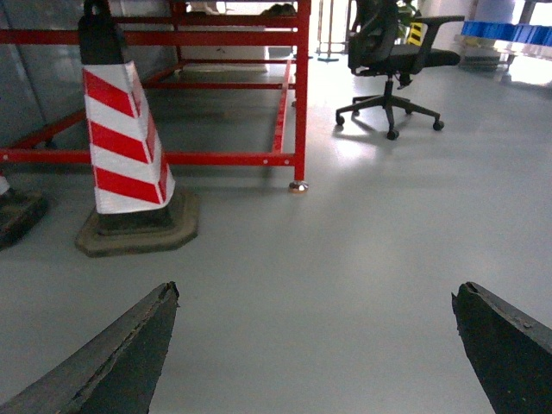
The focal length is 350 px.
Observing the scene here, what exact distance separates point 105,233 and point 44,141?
1.025m

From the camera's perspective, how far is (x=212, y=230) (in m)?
1.154

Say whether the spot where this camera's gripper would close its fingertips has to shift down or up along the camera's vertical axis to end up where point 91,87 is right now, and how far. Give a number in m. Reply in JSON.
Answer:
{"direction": "up", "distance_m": 0.362}

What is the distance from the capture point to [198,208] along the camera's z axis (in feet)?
4.175

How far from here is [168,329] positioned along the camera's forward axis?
3.84 inches

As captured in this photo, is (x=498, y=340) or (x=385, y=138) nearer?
(x=498, y=340)

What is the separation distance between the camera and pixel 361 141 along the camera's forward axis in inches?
75.36

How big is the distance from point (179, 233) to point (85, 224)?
32.6cm

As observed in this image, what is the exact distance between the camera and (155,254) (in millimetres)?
1044

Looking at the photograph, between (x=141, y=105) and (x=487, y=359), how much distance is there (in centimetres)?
109.3

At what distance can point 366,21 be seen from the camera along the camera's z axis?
6.121 feet

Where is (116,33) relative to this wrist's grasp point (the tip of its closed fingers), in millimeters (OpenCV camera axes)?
(-435, -494, 785)

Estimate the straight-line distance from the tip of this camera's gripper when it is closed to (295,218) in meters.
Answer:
1.120

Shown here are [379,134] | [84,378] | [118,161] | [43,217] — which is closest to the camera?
[84,378]

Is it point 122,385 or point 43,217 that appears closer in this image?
point 122,385

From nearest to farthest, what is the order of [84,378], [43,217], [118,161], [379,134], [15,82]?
1. [84,378]
2. [118,161]
3. [43,217]
4. [15,82]
5. [379,134]

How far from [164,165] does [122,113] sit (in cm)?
22.6

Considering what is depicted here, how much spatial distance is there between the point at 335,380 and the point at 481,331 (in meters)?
0.706

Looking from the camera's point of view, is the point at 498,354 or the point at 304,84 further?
the point at 304,84

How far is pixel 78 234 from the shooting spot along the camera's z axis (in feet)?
3.740

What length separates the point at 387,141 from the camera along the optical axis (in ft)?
6.288

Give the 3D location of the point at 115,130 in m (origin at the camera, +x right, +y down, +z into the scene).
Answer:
(-0.466, -0.237, 0.961)

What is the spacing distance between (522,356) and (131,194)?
3.591 ft

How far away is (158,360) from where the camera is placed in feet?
0.299

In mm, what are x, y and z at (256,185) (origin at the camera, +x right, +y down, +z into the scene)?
(-105, -125, 1441)

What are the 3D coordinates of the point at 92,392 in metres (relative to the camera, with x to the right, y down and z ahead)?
(-0.037, 0.035, 0.068)

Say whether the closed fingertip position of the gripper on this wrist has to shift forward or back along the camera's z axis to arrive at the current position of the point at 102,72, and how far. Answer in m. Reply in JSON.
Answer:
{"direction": "forward", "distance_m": 0.798}
